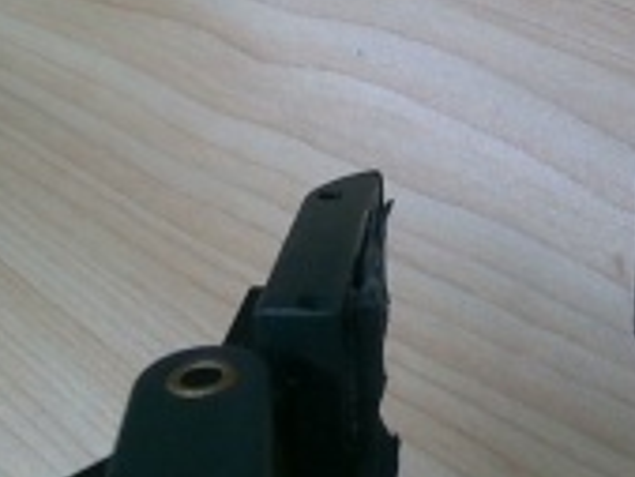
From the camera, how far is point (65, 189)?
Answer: 19.5cm
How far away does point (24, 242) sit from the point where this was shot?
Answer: 19.2cm
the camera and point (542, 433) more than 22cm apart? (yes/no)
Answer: no
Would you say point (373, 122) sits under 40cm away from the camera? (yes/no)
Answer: yes
